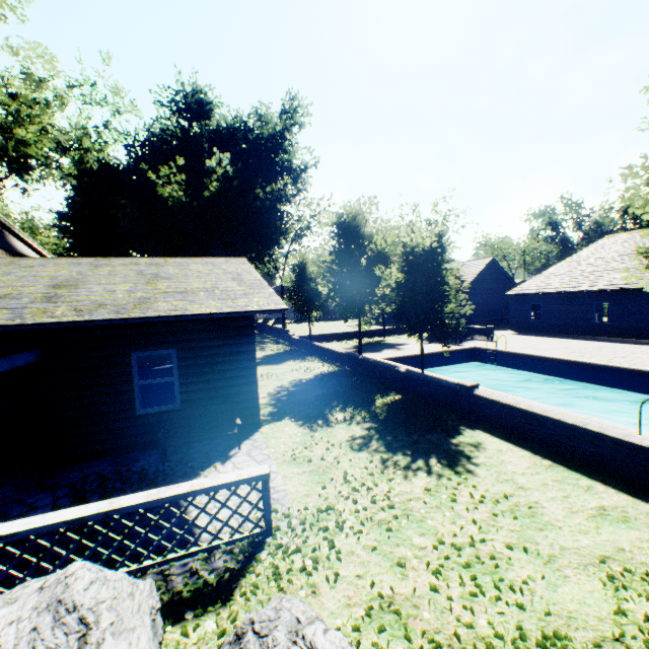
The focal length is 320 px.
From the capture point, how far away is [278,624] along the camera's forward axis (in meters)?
3.11

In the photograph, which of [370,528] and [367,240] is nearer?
[370,528]

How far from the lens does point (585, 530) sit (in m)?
4.82

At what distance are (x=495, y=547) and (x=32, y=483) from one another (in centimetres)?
909

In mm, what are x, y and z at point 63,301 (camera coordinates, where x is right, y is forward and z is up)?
(-5979, 7430, 522)

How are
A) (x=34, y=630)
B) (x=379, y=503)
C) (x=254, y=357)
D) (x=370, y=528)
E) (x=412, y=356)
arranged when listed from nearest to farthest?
1. (x=34, y=630)
2. (x=370, y=528)
3. (x=379, y=503)
4. (x=254, y=357)
5. (x=412, y=356)

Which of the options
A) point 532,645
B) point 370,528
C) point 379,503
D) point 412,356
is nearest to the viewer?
point 532,645

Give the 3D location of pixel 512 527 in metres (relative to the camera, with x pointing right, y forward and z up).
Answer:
(2.88, 4.96, -3.11)

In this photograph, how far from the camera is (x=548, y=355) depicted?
17703 millimetres

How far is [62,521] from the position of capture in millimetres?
3984

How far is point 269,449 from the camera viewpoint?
8.09 m

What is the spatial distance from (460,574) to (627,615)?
5.46 feet

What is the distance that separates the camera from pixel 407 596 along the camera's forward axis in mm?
3861

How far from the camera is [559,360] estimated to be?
55.7 feet

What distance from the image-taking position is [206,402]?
8.90 meters

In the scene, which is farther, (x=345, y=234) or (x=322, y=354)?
(x=322, y=354)

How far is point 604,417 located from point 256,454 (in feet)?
48.3

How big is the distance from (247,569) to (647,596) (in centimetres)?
477

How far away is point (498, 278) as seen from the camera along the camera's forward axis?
39.1 m

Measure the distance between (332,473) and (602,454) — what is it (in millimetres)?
5355

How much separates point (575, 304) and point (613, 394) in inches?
515

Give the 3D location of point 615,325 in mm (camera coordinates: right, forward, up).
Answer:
(20536, 22938, -36)

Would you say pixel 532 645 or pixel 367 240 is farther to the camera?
pixel 367 240
